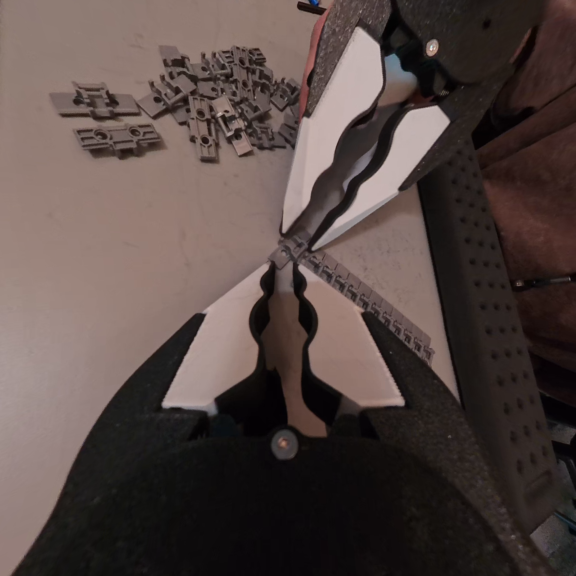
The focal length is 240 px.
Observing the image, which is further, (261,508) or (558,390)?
(558,390)

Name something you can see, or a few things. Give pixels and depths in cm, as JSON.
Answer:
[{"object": "single grey link", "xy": [282, 257], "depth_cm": 16.5}, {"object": "black perforated strip", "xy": [486, 280], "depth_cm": 23.3}]

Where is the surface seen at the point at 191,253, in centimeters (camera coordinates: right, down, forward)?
(-5.6, -2.0, 13.9)

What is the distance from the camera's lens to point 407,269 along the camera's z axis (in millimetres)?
219

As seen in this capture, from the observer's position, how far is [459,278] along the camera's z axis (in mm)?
221

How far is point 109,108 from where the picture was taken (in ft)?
0.427

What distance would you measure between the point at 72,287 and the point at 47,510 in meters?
0.089

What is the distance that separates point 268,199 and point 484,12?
0.133 metres

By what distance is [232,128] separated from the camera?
16.2 cm

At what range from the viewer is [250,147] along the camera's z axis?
168 mm

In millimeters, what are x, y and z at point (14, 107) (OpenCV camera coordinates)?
(-133, -88, 118)

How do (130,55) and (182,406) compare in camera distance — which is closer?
(182,406)

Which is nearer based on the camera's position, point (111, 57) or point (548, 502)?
point (111, 57)

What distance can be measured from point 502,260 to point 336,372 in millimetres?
291

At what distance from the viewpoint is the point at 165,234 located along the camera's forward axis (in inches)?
5.34

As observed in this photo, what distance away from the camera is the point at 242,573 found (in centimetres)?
3.7

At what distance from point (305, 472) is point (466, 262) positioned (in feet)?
0.813

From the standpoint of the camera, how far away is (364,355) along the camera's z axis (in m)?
0.077
